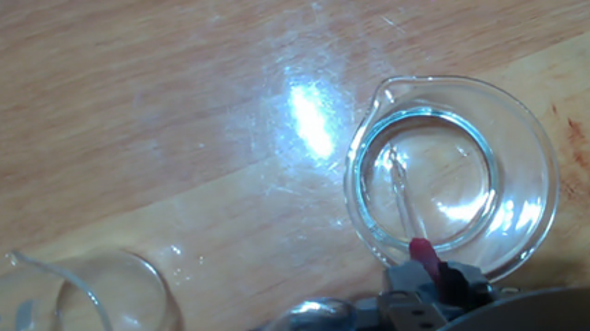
Query: Give me the depth of the surface at 530,201. Answer in millimetres.
Result: 323
Query: Please tell me the depth of the surface at 581,3 as seen from the camera. Answer in millimetres.
Result: 328
Query: Tell me the distance from the viewpoint to the surface at 74,304. Answer in millimetres.
Result: 345
Query: what depth is the surface at 204,43 at
Answer in millimetres.
Result: 344
Query: What's the camera depth reading for the surface at 541,285 (millimetres)?
Result: 324
Query: Range to the surface at 200,266 (millimetres)?
Result: 340
Query: Given 200 mm, is the surface at 178,229 nearer the camera than that? True or false?
Result: false
